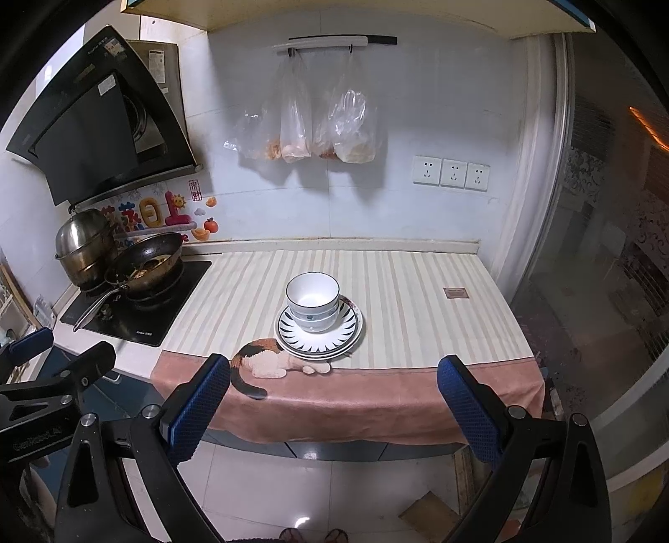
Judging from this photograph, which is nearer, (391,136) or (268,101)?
(268,101)

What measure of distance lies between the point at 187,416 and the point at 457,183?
88.8cm

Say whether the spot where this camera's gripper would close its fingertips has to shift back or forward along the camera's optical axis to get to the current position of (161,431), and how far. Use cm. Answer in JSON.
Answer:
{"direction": "back", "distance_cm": 6.8}

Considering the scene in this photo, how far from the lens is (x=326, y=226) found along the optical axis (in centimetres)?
87.6

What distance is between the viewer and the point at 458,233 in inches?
33.63

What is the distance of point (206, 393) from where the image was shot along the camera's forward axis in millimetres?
89

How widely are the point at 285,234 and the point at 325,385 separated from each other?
1.894 ft

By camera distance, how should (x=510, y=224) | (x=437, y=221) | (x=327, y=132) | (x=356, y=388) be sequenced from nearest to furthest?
(x=356, y=388) < (x=327, y=132) < (x=510, y=224) < (x=437, y=221)

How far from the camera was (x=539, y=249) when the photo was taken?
63.0cm

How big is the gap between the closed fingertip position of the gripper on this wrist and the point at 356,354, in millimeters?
462

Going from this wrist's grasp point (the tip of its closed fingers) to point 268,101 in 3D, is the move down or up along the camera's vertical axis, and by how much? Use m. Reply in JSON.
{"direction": "up", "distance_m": 0.523}

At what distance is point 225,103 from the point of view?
0.597 m

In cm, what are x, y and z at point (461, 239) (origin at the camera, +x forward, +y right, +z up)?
(86.6, 47.9, 16.7)

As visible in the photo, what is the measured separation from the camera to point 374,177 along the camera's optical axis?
2.463 feet

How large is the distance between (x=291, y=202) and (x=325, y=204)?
114 mm

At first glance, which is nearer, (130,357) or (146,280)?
(130,357)

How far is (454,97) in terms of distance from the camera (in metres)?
0.548

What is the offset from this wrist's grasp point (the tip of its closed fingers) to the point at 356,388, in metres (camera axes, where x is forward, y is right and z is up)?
(0.374, 0.047, -0.180)

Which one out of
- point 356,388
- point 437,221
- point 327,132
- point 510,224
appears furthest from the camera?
point 437,221

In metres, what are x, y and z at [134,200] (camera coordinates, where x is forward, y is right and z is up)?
(0.802, -0.832, 0.350)

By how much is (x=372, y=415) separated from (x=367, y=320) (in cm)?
24.7

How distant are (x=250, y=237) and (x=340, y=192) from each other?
0.377 meters

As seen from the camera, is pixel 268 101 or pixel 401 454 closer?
pixel 268 101

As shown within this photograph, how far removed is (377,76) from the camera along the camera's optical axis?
1.766 ft

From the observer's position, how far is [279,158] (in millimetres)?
724

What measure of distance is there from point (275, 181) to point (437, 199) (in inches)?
21.10

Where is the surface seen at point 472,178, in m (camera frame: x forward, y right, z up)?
(0.711, 0.460, 0.350)
